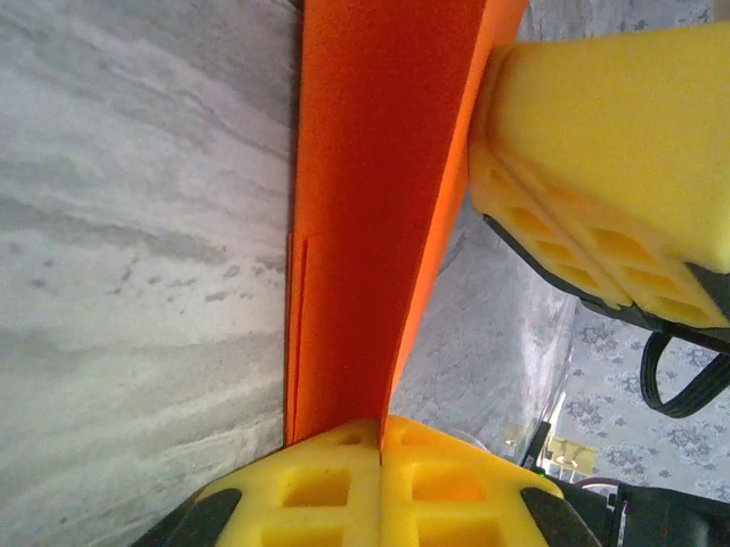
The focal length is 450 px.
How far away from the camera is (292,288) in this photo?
7.3 centimetres

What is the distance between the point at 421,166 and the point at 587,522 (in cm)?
38.4

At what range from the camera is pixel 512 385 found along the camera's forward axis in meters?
0.271

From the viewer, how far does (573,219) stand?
0.240 feet

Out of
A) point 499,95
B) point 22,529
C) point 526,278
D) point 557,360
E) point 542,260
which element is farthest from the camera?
point 557,360

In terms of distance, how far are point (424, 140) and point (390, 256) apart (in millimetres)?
19

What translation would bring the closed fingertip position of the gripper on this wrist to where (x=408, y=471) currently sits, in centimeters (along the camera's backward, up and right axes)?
(2.4, 0.5, 0.5)

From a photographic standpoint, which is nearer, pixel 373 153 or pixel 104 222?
pixel 104 222

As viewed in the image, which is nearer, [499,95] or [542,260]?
[499,95]

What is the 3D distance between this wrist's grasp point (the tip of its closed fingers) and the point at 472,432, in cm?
12.5

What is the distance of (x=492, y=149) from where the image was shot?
0.225ft

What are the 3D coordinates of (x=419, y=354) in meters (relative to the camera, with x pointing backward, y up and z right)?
(-0.129, -0.023, 0.014)

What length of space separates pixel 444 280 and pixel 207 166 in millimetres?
91

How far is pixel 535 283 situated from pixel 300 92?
237 mm

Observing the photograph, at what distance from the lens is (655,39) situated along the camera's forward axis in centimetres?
5.9

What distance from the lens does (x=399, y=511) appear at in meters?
0.058

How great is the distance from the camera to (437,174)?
6.5 cm

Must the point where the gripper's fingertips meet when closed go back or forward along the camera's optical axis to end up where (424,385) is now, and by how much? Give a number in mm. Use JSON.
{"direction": "forward", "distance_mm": 45}

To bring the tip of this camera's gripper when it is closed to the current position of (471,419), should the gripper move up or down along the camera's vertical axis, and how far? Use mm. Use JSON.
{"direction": "down", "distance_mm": 29}

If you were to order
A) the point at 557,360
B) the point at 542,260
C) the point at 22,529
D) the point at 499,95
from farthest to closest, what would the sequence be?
1. the point at 557,360
2. the point at 542,260
3. the point at 499,95
4. the point at 22,529

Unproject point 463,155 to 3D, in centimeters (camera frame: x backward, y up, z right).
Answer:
(-7.5, 2.0, 1.6)

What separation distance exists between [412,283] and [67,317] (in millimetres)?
46

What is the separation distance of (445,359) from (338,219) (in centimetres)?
9.2

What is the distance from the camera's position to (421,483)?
7.1 cm

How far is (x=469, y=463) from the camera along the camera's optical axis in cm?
7.0

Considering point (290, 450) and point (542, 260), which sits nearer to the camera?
point (290, 450)

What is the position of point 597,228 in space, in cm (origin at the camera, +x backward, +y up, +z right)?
(-7.5, 0.8, 3.8)
